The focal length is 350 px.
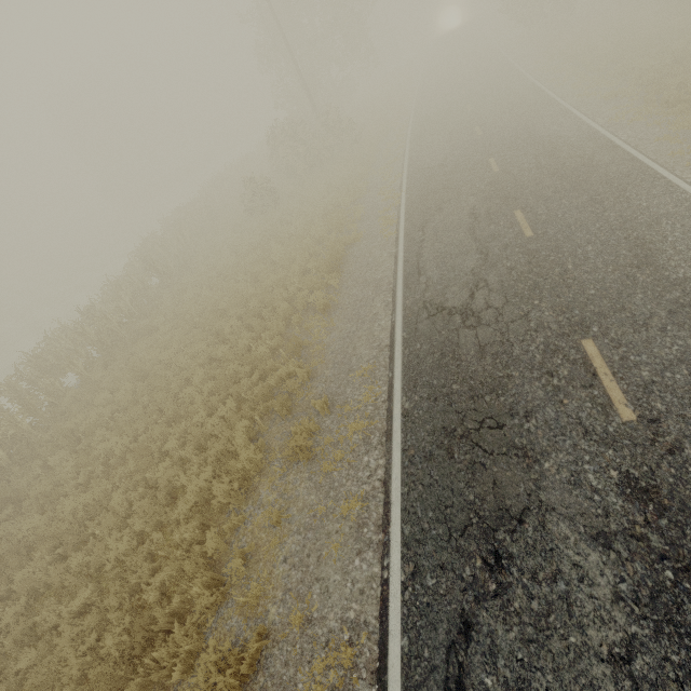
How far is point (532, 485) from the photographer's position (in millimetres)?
5070

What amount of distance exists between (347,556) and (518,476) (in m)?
2.99

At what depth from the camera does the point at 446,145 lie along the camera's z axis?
56.6 ft

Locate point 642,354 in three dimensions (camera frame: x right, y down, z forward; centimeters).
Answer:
(501, 15, 582)

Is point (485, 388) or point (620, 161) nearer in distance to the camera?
point (485, 388)

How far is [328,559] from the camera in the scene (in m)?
5.67

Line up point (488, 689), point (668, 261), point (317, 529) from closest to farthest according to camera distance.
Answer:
1. point (488, 689)
2. point (317, 529)
3. point (668, 261)

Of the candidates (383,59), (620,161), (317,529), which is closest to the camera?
(317,529)

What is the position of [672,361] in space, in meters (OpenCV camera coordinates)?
(5.27, 0.25, 5.57)

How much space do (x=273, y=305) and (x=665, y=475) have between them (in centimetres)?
1100

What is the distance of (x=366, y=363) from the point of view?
28.3 ft

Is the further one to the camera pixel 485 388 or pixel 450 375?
pixel 450 375

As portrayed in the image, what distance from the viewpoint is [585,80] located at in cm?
1691

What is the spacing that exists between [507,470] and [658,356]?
3.18m

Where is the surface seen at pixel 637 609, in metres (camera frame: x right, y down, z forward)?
(3.22, 2.91, 3.81)

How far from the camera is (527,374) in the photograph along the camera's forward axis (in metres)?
6.39

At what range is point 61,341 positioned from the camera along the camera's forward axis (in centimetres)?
1548

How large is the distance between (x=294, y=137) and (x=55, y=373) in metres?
19.9

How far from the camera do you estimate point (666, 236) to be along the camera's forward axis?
7.55 m

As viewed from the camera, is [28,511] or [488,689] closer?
[488,689]
